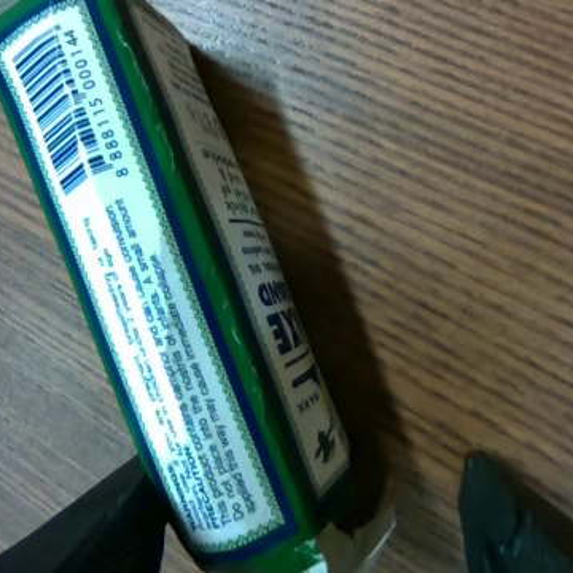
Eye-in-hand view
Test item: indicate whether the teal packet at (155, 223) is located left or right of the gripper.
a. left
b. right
a
